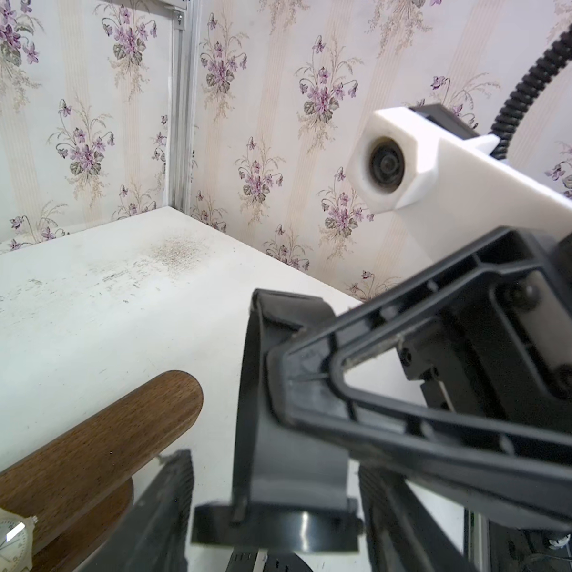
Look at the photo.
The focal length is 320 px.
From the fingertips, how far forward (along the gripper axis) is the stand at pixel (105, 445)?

~94 millimetres

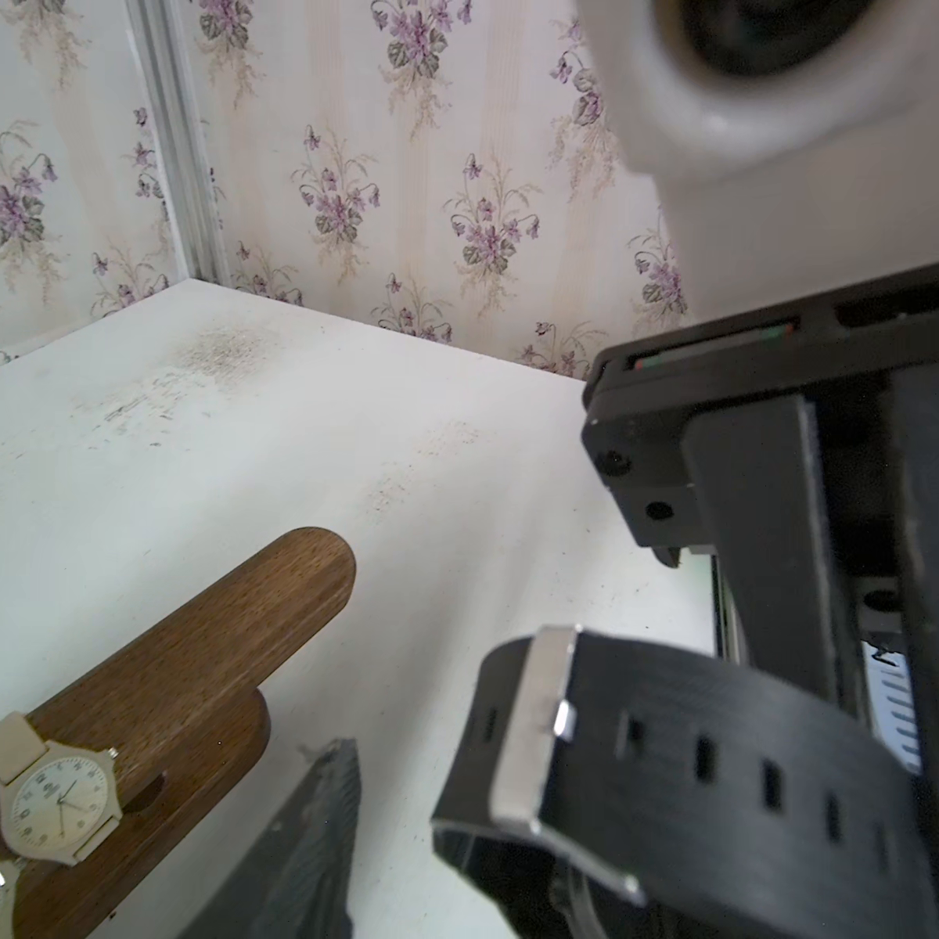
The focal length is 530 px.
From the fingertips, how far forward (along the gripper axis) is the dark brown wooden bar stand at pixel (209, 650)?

~120 millimetres

